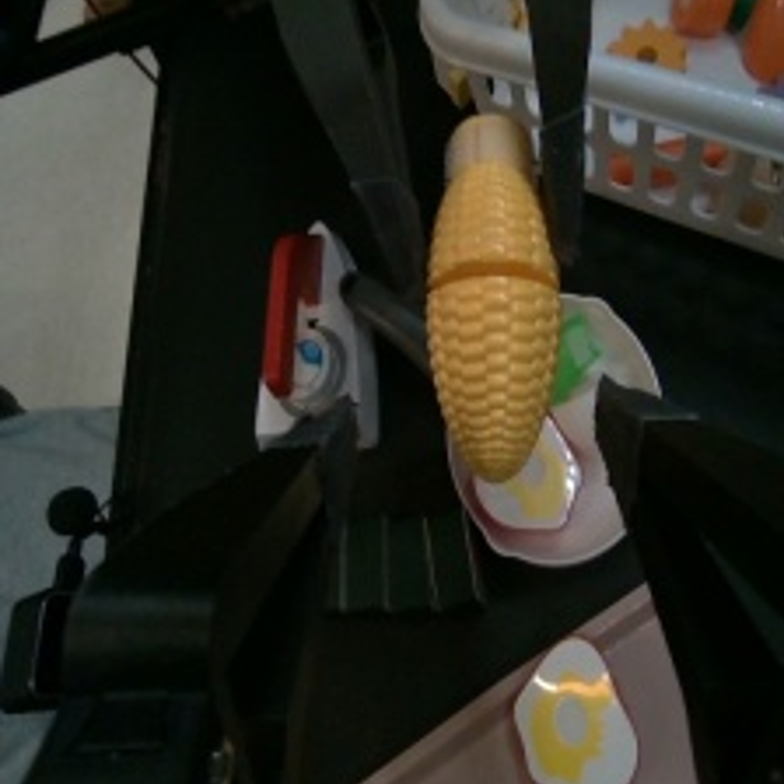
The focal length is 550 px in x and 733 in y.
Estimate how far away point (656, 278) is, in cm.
34.8
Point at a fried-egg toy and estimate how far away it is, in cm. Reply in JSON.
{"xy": [572, 726], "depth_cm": 25.9}
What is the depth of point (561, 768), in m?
0.254
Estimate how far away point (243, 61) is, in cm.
52.9
